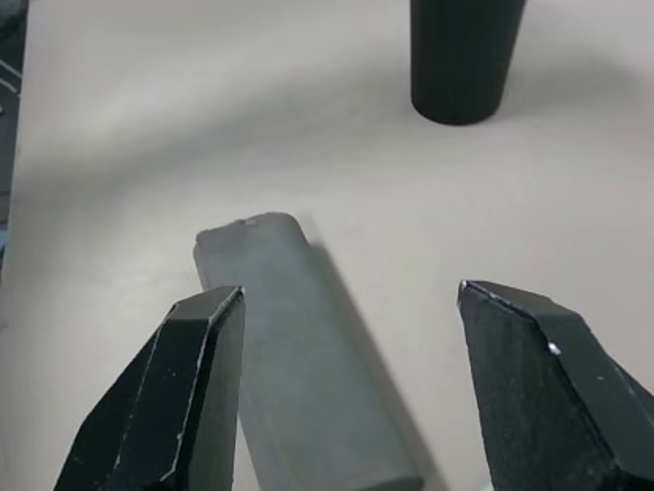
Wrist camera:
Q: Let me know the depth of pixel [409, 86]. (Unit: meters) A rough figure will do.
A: ~0.41 meters
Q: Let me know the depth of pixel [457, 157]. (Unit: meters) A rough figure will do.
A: ~0.38 meters
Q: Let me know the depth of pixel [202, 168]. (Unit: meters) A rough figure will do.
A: ~0.39 meters
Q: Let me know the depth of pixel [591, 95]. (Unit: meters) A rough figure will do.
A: ~0.42 meters
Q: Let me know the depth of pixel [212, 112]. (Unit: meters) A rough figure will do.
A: ~0.43 meters
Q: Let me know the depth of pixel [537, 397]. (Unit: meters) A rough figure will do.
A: ~0.08 meters
